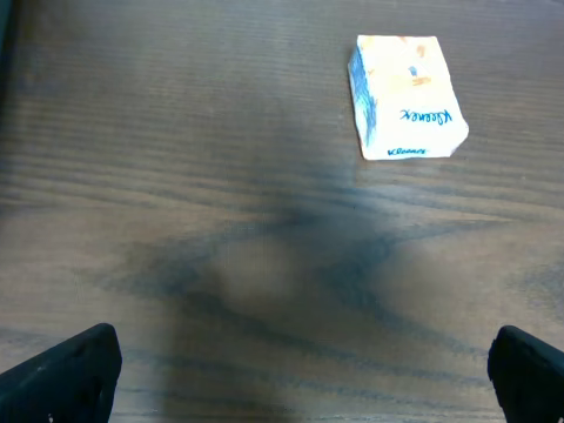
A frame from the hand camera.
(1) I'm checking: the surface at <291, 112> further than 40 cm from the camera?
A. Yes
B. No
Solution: B.
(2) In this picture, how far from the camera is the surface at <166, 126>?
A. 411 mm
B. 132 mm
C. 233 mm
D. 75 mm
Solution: C.
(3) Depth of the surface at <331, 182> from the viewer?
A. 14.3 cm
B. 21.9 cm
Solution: B.
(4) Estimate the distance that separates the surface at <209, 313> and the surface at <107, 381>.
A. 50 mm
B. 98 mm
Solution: B.
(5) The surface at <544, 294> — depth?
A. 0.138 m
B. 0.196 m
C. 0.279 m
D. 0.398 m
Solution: B.
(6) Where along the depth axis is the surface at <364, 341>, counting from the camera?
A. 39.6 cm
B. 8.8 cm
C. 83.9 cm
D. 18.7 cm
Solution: D.
